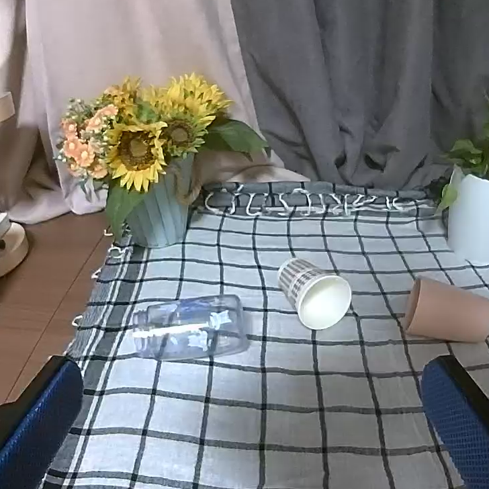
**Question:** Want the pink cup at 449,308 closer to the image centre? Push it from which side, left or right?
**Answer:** Right.

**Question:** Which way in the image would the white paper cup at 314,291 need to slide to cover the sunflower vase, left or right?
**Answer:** Left.

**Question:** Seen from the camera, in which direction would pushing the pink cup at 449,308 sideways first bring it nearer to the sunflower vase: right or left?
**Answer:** Left.

